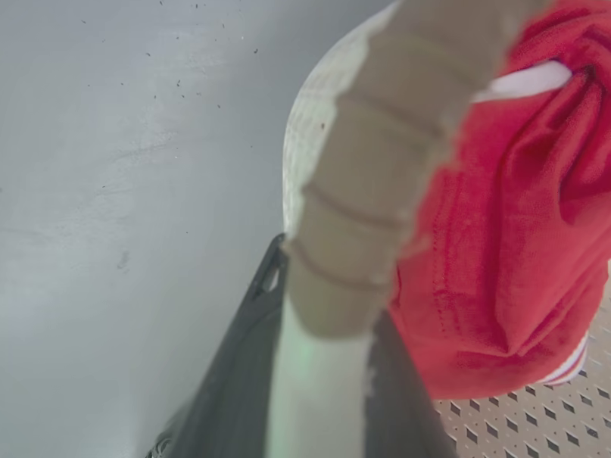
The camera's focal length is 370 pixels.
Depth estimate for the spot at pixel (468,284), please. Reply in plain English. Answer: Roughly 15.2 centimeters.
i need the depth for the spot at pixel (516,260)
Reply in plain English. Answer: 14.1 centimeters.
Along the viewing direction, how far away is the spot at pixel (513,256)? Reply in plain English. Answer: 14.2 centimeters, roughly.
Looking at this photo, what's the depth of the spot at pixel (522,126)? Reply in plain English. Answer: Close to 14.1 centimeters.
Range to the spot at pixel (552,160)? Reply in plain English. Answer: Roughly 13.5 centimeters.
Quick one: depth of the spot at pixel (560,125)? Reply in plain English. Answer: Approximately 13.8 centimeters.
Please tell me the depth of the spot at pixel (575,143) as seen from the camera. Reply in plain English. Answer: Estimated at 13.4 centimeters.
